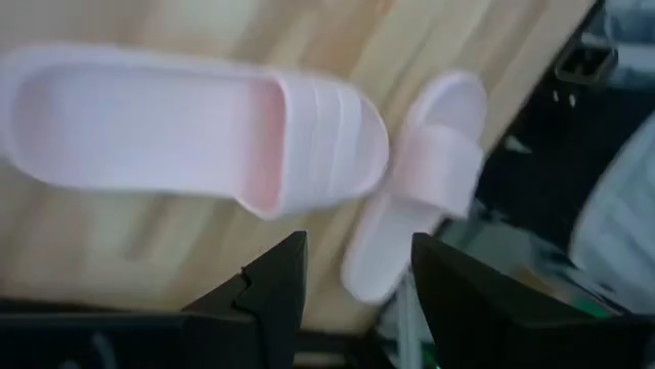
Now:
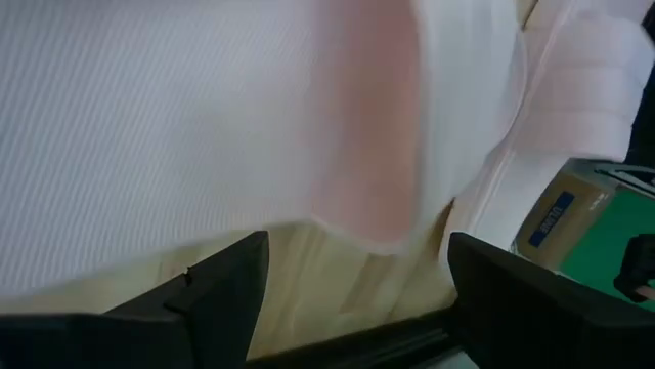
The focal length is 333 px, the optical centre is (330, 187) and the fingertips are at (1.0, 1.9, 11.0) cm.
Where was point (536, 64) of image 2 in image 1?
[402, 141]
